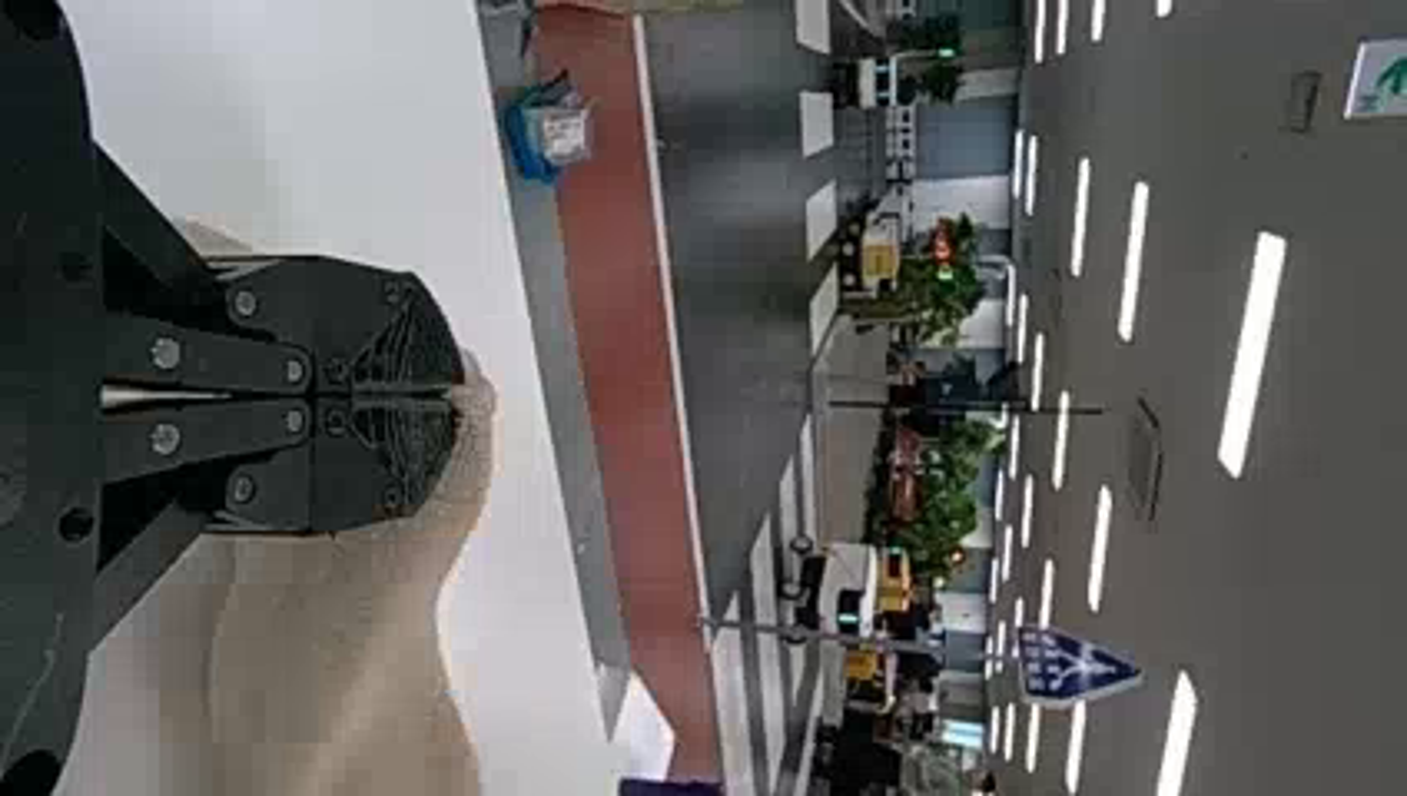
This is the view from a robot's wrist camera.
Q1. Edge to edge, how wide is the blue sign in feet? Return JSON.
A1. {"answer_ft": 1.5}

